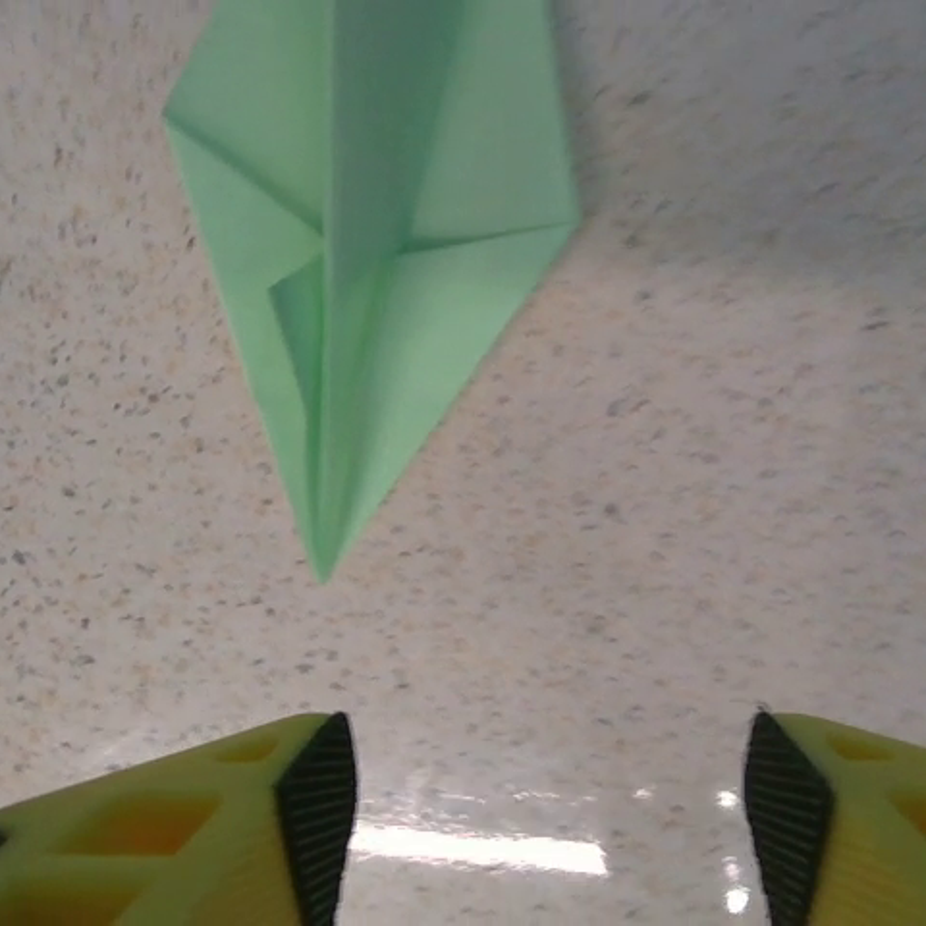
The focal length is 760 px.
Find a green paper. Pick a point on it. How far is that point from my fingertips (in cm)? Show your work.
Where the fingertips would meet: at (550, 751), depth ≈ 9.3 cm
Green paper: at (371, 145), depth ≈ 22.7 cm
Forward = object depth − fingertip depth = 22.7 − 9.3 = 13.4 cm
Right of the fingertips ≈ -5.2 cm
Down from the fingertips ≈ -13.3 cm
Straight-line distance = √(forward² + right² + down²) = √(13.4² + (-5.2)² + (-13.3)²) = 19.6 cm
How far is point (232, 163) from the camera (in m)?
0.234
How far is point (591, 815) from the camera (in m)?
0.245
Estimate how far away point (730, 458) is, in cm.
24.0
